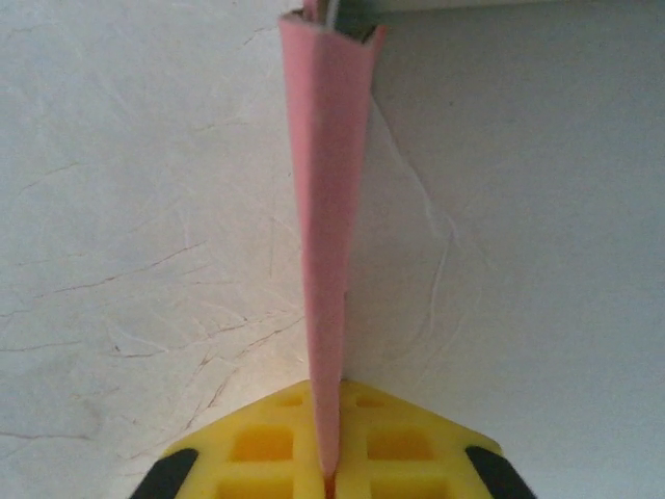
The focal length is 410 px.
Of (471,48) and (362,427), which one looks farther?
(471,48)

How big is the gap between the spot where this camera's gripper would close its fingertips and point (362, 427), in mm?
24

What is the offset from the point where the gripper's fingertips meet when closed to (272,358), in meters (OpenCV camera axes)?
(-0.016, -0.004, 0.025)

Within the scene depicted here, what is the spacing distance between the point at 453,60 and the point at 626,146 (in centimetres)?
6.1

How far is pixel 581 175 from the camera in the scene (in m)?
0.127

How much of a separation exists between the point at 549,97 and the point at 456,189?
4.3 cm

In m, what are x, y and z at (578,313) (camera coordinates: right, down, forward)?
(0.078, 0.019, 0.125)

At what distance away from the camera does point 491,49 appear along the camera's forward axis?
0.414 ft

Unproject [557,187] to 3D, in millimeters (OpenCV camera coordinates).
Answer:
(72, -20, 126)

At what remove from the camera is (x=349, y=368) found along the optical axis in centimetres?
11.9

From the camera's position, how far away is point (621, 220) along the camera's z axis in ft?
0.417

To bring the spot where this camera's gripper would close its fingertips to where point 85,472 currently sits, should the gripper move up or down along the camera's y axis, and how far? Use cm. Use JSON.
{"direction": "down", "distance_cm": 2.7}

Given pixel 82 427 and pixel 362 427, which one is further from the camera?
pixel 82 427

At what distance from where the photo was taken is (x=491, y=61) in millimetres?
126

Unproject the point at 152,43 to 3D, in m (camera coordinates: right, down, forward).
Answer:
(-0.051, -0.061, 0.119)

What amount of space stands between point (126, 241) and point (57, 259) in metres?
0.020

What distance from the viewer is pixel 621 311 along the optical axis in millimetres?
126

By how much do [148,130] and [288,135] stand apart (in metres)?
0.041

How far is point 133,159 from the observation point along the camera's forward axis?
0.385 feet

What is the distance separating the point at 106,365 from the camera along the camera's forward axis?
0.376 ft

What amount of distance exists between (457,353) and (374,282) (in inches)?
1.30

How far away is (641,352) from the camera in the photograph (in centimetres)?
12.6

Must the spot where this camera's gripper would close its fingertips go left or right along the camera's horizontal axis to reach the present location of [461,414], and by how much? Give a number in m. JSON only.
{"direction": "right", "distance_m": 0.040}

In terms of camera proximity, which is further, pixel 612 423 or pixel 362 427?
pixel 612 423

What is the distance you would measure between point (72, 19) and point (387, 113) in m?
0.096
